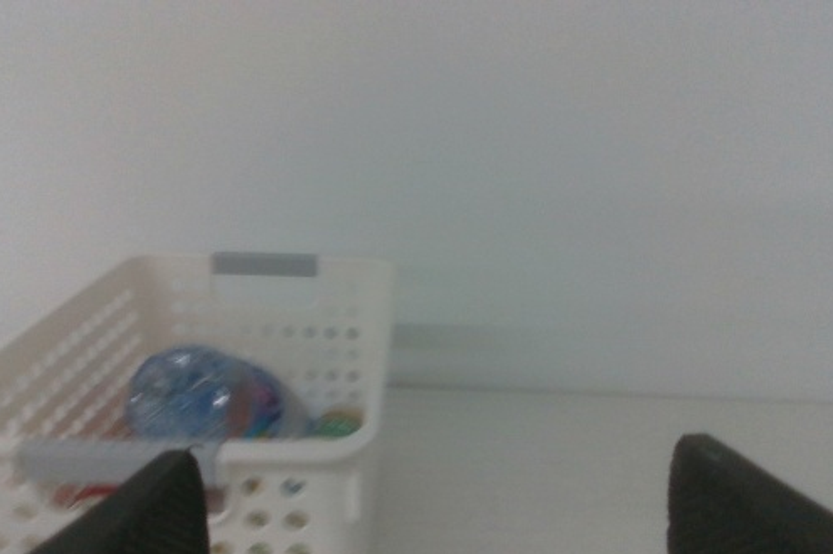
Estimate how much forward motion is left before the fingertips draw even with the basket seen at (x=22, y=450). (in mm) 126 millimeters more.
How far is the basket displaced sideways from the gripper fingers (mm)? Approximately 137 millimeters left.
